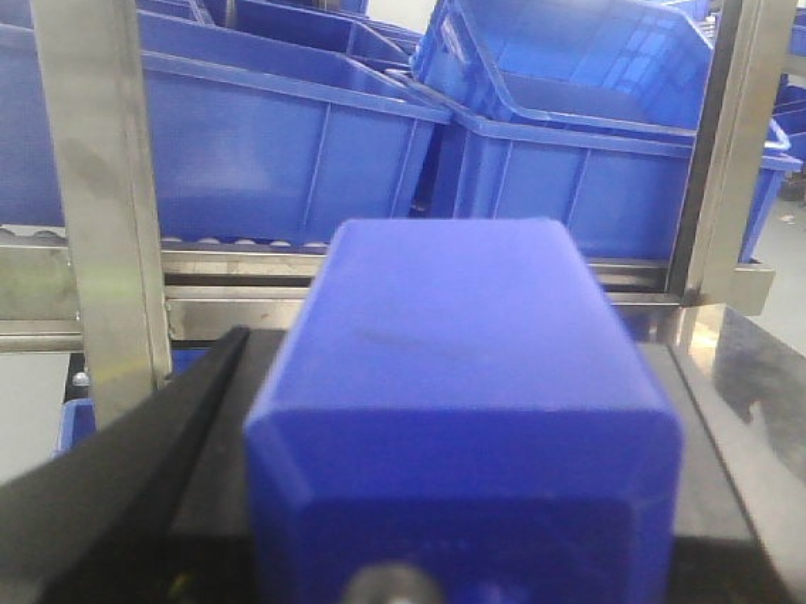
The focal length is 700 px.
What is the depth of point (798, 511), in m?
0.076
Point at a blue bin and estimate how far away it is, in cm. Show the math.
Pixel: (461, 420)
Edge pixels: (250, 412), (674, 412)
Span in pixels = 674 - 250 = 424 px
Actual span ~ 4.0 cm
Distance from the camera = focal length * actual span / span in pixels = 700 * 4.0 / 424 = 6.6 cm
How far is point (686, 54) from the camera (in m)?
1.082
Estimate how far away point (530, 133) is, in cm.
74.5
